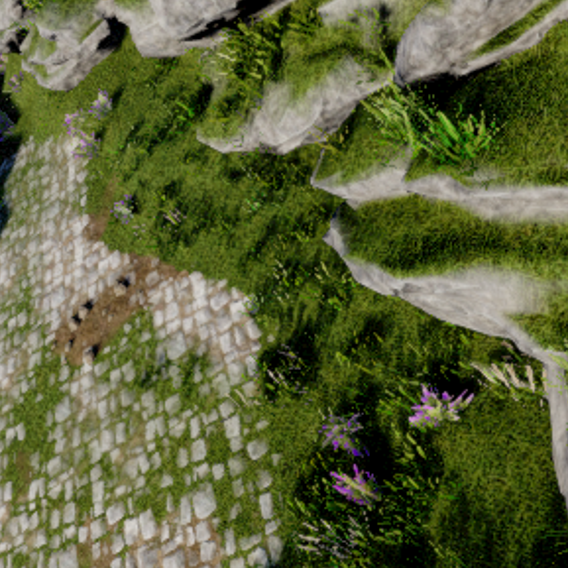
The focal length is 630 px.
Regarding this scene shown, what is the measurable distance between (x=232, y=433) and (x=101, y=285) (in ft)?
15.9

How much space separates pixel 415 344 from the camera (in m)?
9.12

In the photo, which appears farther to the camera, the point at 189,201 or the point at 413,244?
the point at 189,201

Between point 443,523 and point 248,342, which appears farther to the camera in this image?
point 248,342

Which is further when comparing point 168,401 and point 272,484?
point 168,401

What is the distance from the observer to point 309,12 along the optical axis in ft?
34.9

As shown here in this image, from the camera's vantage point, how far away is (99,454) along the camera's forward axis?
11.0 meters

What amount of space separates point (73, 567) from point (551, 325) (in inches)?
323

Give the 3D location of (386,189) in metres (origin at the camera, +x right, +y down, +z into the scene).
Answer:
(1.31, -1.28, 8.55)

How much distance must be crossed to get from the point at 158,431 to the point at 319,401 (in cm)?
295

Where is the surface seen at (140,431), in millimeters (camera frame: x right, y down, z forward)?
(-2524, 2519, 10781)

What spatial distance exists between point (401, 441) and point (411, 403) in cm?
51

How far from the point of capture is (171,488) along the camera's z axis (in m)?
9.99

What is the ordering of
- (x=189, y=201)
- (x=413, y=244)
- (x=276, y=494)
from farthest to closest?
(x=189, y=201) > (x=276, y=494) > (x=413, y=244)

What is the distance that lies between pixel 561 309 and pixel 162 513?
259 inches

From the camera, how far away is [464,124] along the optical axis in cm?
695

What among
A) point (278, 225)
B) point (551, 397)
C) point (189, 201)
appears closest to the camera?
point (551, 397)

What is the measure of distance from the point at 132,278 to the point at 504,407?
7455mm

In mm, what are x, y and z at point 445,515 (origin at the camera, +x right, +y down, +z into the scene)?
(1825, 2695, 7873)

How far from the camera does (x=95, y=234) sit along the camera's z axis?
45.4ft

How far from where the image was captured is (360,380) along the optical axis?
9319 mm

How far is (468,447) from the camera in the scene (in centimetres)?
809

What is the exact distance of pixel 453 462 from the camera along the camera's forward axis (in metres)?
8.12
